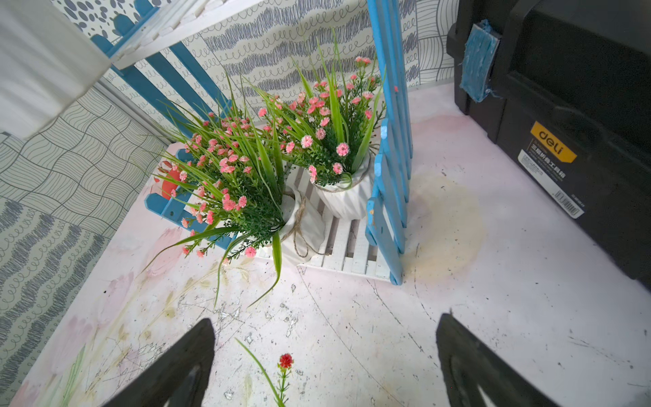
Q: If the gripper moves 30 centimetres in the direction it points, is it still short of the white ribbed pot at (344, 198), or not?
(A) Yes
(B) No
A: B
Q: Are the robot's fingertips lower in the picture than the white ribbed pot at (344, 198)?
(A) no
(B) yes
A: B
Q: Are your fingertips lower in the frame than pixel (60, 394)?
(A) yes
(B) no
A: B
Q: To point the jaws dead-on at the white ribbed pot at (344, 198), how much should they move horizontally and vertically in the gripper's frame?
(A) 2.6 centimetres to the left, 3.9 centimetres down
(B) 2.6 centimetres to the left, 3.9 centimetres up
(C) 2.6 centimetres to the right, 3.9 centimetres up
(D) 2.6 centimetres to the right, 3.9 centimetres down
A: D
